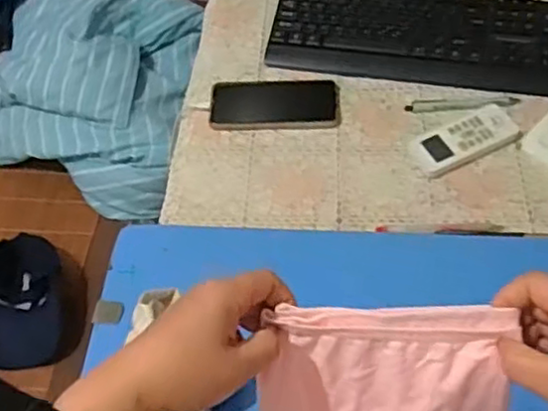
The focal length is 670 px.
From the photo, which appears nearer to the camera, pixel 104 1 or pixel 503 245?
pixel 503 245

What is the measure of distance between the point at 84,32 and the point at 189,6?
222mm

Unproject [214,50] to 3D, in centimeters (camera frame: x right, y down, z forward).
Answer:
(-8.3, -21.9, 94.4)

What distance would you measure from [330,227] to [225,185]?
0.137m

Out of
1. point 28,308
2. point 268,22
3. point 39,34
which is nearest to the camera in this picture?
point 268,22

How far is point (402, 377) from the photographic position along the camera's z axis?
1.355 ft

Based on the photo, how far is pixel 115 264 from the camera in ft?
2.303

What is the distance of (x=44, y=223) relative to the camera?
120.6 centimetres

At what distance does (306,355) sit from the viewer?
0.424 m

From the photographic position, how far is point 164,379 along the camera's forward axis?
35.2 centimetres

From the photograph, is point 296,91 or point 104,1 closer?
point 296,91

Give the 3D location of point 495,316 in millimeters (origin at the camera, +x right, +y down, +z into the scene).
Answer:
(132, 66, 394)

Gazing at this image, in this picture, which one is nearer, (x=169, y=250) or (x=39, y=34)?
(x=169, y=250)

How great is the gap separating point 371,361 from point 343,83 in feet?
1.764

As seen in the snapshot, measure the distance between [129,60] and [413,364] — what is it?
37.27 inches

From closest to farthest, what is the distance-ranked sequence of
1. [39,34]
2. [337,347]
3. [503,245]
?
[337,347]
[503,245]
[39,34]

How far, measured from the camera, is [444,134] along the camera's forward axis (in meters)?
0.805

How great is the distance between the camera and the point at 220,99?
0.873 metres

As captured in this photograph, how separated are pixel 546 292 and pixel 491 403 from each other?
91 millimetres

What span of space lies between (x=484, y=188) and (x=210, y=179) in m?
0.324

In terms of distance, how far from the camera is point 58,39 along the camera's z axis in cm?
120.4

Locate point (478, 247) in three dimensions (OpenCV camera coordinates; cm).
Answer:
(22.5, 4.7, 73.2)

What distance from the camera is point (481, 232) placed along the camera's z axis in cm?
74.3
